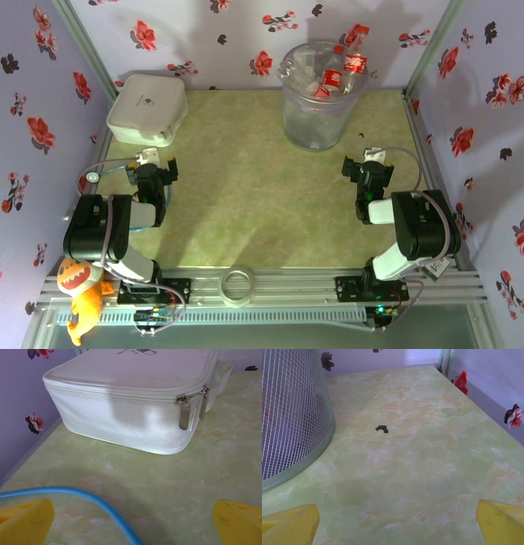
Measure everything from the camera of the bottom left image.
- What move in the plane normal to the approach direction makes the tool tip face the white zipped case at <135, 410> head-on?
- Right by 2 millimetres, up by 22 millimetres
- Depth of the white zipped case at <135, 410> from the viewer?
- 175 millimetres
